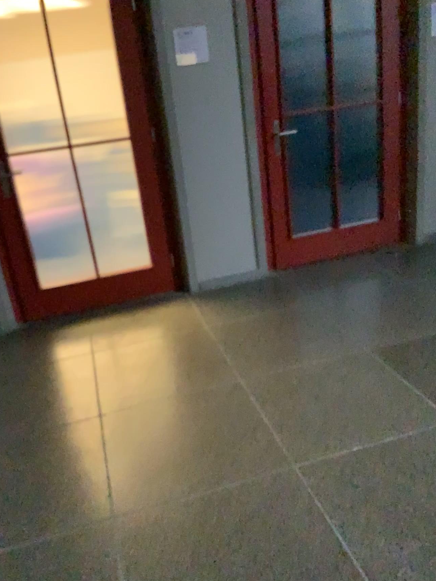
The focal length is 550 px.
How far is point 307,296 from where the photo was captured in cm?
359

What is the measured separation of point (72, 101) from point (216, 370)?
6.22 feet

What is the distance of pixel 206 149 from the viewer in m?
3.61

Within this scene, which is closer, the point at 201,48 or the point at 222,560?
the point at 222,560

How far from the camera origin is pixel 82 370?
3.00 m

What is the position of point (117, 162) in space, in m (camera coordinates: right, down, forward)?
(-0.65, -0.84, 3.55)

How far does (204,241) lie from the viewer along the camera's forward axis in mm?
3809

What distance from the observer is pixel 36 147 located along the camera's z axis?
339 centimetres

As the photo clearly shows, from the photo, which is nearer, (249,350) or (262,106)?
(249,350)

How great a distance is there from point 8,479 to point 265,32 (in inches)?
118

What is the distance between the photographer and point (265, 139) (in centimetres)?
375

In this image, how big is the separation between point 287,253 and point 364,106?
1.19 meters

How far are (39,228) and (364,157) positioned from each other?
238 centimetres

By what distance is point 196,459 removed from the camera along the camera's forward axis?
220cm

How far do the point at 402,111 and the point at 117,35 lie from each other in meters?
2.09

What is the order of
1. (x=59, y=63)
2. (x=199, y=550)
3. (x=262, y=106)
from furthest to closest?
(x=262, y=106)
(x=59, y=63)
(x=199, y=550)

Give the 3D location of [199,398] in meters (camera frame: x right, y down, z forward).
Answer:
(-0.09, 0.51, 2.61)

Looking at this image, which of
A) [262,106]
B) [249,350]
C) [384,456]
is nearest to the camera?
[384,456]

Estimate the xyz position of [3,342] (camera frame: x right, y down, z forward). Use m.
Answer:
(-1.35, 0.33, 3.47)

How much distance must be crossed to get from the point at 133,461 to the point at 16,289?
6.02ft

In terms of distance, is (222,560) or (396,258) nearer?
(222,560)

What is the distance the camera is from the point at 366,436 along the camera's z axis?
2.21 m

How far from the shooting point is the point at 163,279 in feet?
12.7
